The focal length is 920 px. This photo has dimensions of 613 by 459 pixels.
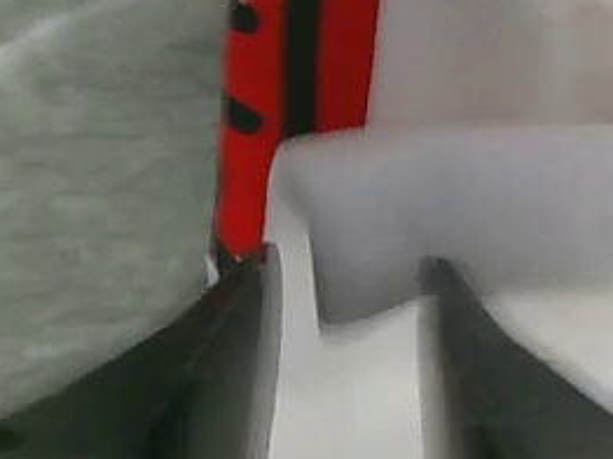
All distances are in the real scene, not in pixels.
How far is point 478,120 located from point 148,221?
0.07 metres

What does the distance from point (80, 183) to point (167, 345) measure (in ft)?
0.32

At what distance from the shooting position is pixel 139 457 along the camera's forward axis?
0.07 meters

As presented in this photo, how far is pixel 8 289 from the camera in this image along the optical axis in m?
0.21

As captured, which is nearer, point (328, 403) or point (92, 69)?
point (92, 69)

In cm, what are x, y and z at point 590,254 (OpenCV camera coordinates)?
(5.4, 0.5, 17.1)

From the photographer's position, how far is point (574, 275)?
17.4 cm

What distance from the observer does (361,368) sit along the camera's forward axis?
214 mm

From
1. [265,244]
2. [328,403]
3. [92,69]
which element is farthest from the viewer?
[328,403]

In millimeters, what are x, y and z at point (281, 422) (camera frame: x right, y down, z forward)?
(-5, 44, 215)

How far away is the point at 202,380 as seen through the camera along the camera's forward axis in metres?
0.09

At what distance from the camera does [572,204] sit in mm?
168

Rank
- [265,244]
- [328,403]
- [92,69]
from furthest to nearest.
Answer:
[328,403] → [92,69] → [265,244]

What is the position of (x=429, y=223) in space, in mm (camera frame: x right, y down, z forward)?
(22, -1, 163)

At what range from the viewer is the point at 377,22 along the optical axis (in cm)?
16.9

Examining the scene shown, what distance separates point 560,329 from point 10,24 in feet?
0.44

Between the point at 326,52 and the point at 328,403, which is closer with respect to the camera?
the point at 326,52

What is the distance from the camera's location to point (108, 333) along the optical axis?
219 millimetres

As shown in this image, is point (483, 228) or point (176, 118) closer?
point (483, 228)

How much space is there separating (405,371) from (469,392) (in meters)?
0.13

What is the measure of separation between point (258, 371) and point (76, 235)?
0.09 metres

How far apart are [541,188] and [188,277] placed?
0.09 meters

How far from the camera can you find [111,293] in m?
0.21
